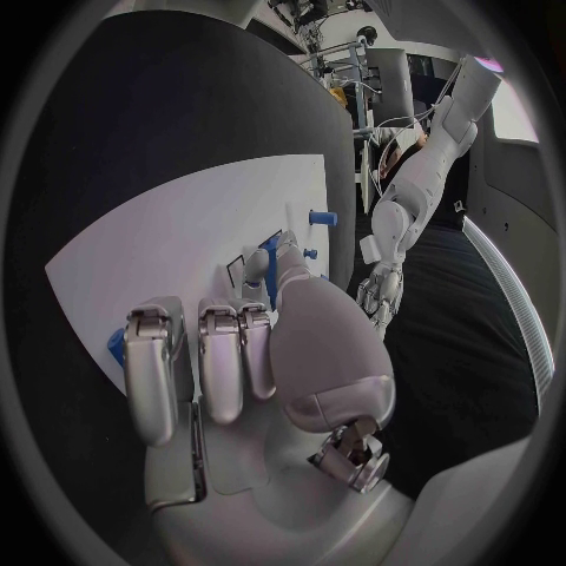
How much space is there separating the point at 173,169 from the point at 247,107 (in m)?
0.098

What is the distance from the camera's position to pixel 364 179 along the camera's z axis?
1.287m

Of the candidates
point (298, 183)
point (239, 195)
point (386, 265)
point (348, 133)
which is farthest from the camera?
point (348, 133)

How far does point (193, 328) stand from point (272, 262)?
3.46 inches

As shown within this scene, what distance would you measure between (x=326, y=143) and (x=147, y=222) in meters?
0.354

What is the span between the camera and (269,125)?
154mm

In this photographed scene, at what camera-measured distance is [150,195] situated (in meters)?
0.079

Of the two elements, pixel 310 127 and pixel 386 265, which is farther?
pixel 386 265

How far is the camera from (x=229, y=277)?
145 mm

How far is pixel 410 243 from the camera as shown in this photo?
270mm

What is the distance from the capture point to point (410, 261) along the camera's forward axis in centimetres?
128.5

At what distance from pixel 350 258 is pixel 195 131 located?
2.219 ft

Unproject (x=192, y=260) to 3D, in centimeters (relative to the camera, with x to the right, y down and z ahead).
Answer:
(-6.7, -1.4, 11.3)

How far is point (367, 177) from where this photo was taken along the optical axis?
1.274 meters

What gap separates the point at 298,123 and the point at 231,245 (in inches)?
7.76

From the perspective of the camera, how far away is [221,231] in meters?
0.130

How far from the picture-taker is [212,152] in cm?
11.0

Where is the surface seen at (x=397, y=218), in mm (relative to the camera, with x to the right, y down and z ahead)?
(241, -104, 258)

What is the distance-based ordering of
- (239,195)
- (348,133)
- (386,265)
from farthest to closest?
(348,133)
(386,265)
(239,195)

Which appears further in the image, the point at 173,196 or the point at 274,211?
the point at 274,211

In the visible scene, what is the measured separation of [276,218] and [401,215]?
26.0 cm

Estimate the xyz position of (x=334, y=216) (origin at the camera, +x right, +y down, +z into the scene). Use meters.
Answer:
(0.083, -0.080, 0.222)

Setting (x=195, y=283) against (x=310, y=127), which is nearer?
(x=195, y=283)
